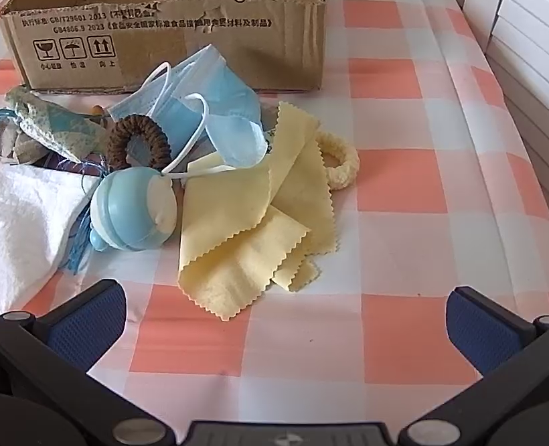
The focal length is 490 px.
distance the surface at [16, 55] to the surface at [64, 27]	2.2 in
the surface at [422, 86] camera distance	14.6 in
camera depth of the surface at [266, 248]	10.5 in
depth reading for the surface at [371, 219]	11.4 in
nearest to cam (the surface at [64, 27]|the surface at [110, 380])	the surface at [110, 380]
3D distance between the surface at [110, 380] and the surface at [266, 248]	4.2 in
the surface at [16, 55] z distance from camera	13.6 in
